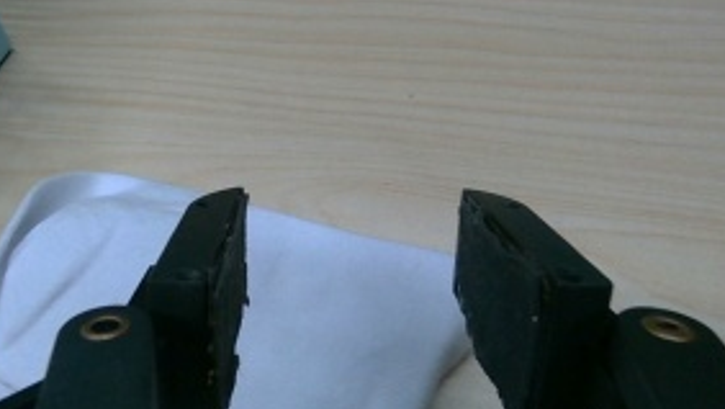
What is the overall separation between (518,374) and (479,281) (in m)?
0.017

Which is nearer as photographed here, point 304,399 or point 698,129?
point 304,399

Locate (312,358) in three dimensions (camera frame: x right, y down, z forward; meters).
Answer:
(-0.014, 0.043, 0.157)

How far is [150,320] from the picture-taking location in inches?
2.66

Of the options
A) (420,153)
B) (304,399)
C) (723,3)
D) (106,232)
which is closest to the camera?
(304,399)

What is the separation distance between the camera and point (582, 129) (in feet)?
0.677

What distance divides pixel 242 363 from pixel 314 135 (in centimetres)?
9.0

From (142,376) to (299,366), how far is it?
102mm

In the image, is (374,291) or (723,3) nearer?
(374,291)

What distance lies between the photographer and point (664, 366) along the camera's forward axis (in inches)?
2.52

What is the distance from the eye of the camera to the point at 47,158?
207mm

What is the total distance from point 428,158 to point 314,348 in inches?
3.16

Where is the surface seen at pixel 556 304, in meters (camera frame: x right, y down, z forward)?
(0.024, 0.012, 0.072)

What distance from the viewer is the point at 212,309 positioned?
2.78 inches

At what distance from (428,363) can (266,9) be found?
0.178 meters

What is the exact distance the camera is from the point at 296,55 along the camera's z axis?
23.5cm

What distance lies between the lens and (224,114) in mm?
216

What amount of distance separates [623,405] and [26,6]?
30.6 centimetres

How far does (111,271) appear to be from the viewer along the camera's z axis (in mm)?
173

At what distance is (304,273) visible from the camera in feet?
0.567

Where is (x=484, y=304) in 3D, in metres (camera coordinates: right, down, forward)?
(0.019, 0.016, 0.090)

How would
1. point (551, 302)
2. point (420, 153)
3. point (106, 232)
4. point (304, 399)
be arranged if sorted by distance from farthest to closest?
point (420, 153) > point (106, 232) > point (304, 399) > point (551, 302)

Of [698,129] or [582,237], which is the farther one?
[698,129]
